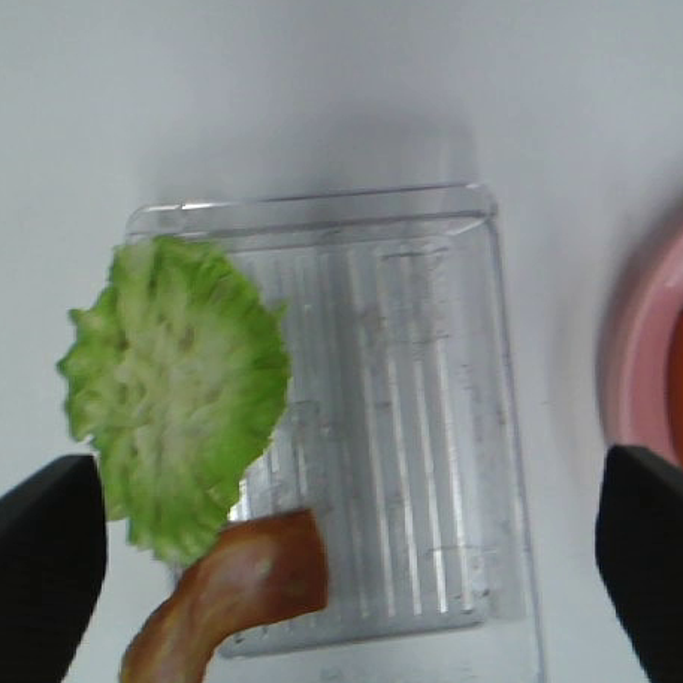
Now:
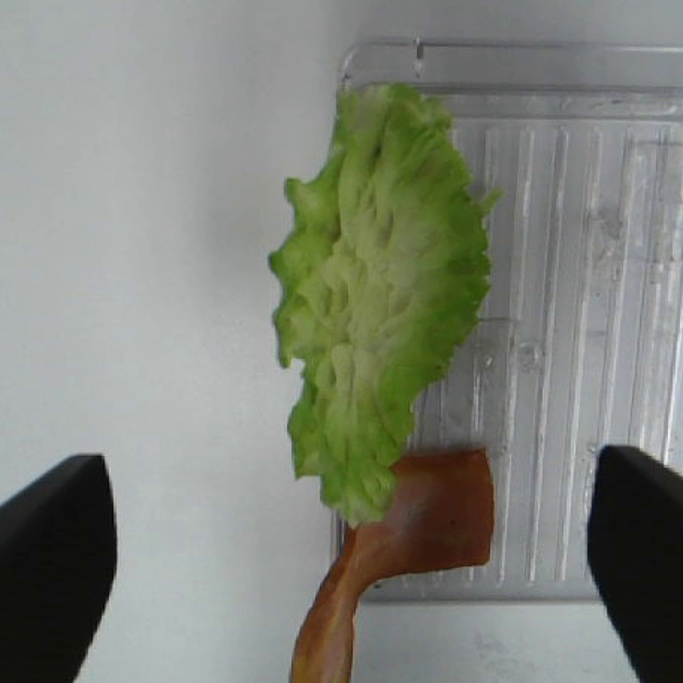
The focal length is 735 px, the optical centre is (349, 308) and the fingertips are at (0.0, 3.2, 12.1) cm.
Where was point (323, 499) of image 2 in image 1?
[131, 546]
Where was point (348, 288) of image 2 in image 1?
[146, 384]
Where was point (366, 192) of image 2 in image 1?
[153, 312]
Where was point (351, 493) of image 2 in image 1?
[165, 544]
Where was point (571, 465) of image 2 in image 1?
[382, 514]
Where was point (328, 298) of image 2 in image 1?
[122, 391]
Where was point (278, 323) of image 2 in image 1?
[70, 411]
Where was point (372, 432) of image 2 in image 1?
[194, 499]
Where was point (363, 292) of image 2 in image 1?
[168, 387]
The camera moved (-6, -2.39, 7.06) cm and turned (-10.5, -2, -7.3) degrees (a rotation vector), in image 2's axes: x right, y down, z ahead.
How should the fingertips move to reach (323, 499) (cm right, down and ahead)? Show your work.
Match in image 1: (131, 546)
Lens distortion: small
Corrected for the turn = (131, 546) rotated by (10.5, 2, 7.3) degrees = (147, 377)
Disparity in x = 147 - 323 = -176 px
Pixels from centre = 147 - 349 = -202 px
Depth = (focal length × move right - pixels from centre × move ahead) / disparity = (735 × (-6) - (-202) × 7.06) / (-176) = (-4410 - (-1426.12)) / (-176) = -2983.88 / (-176) = 17.0 cm
Right of the camera = (x - centre x) × depth / focal length = (323 - 349) × 17.0 / 735 = -0.6 cm
Down from the camera = (y - centre y) × depth / focal length = (499 - 308) × 17.0 / 735 = 4.4 cm
Offset = (right, down, depth) - fingertips = (-0.6, 4.4, 17.0) - (0.0, 3.2, 12.1) = (-0.6, 1.2, 4.9) cm
Is that point where the fingertips would close? no
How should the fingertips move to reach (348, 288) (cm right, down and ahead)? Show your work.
Match in image 1: (146, 384)
Lens distortion: small
Corrected for the turn = (146, 384) rotated by (10.5, 2, 7.3) degrees = (174, 225)
Disparity in x = 174 - 348 = -174 px
Pixels from centre = 174 - 349 = -175 px
Depth = (focal length × move right - pixels from centre × move ahead) / disparity = (735 × (-6) - (-175) × 7.06) / (-174) = (-4410 - (-1235.5)) / (-174) = -3174.5 / (-174) = 18.2 cm
Right of the camera = (x - centre x) × depth / focal length = (348 - 349) × 18.2 / 735 = 0.0 cm
Down from the camera = (y - centre y) × depth / focal length = (288 - 308) × 18.2 / 735 = -0.5 cm
Offset = (right, down, depth) - fingertips = (0.0, -0.5, 18.2) - (0.0, 3.2, 12.1) = (0.0, -3.7, 6.1) cm
Is that point where the fingertips would close? no
